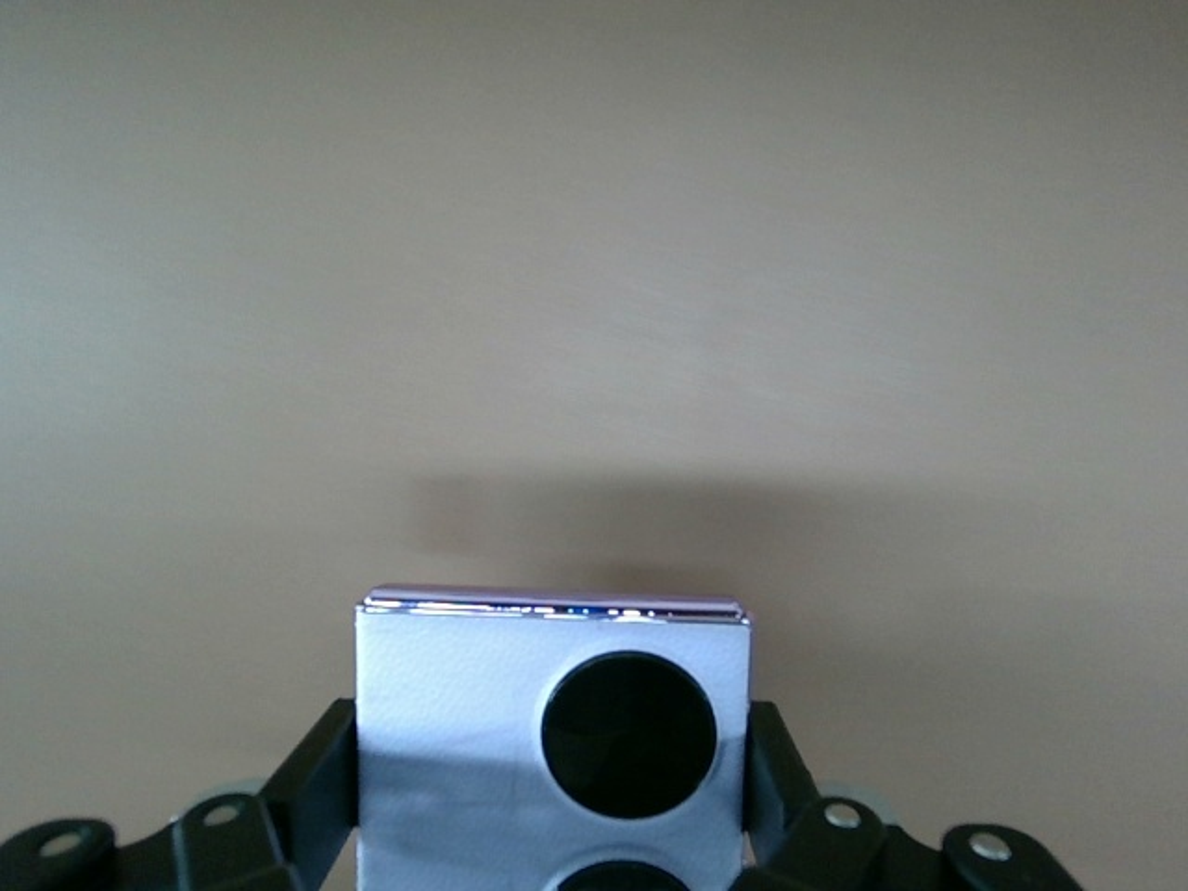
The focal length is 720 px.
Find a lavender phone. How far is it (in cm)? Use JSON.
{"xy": [554, 734], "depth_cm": 12.8}
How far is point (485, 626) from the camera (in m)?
0.129
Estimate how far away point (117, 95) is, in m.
0.280
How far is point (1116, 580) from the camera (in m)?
0.240
